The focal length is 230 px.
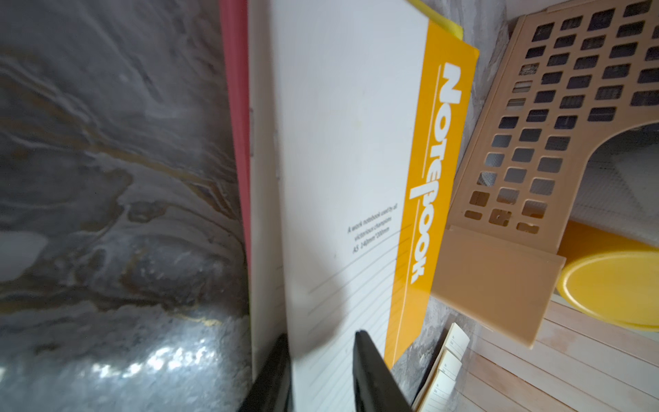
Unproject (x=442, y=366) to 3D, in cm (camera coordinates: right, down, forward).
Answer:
(17.9, 21.9, 34.6)

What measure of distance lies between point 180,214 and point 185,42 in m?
0.050

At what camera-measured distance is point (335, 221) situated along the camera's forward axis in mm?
83

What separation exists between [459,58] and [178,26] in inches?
5.19

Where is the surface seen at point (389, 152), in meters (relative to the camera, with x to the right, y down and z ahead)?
(0.028, -0.023, 0.099)

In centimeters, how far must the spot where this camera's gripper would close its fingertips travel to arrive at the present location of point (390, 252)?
5.3

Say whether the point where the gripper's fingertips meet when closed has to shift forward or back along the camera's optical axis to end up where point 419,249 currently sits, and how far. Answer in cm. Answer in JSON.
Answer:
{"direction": "forward", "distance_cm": 5.7}

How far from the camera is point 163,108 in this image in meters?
0.069

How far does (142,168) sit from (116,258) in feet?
0.087

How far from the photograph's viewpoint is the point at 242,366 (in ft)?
0.363

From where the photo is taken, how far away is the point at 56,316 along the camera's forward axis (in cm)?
6.4

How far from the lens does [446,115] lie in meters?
0.130

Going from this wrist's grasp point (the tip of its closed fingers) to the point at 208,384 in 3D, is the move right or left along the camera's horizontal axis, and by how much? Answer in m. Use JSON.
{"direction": "left", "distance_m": 0.050}

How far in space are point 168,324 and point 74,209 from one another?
4.6 centimetres

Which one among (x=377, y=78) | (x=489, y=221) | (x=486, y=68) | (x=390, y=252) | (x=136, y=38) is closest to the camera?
(x=136, y=38)

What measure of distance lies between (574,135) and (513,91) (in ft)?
0.237

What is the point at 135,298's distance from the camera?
0.247 feet

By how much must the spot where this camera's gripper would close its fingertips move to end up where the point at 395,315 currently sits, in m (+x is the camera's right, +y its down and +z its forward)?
(0.046, 0.012, 0.053)

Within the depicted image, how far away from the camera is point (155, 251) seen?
0.250ft

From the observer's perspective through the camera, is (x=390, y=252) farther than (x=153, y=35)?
Yes

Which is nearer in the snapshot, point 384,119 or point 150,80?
point 150,80

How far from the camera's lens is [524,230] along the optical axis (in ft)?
0.640

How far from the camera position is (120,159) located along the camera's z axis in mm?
65

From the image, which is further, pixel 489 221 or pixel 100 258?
pixel 489 221

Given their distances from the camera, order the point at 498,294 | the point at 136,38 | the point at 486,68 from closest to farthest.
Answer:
the point at 136,38
the point at 498,294
the point at 486,68

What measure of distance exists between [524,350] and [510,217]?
2.534ft

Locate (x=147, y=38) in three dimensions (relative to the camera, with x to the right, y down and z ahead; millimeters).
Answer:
(-48, -44, 64)
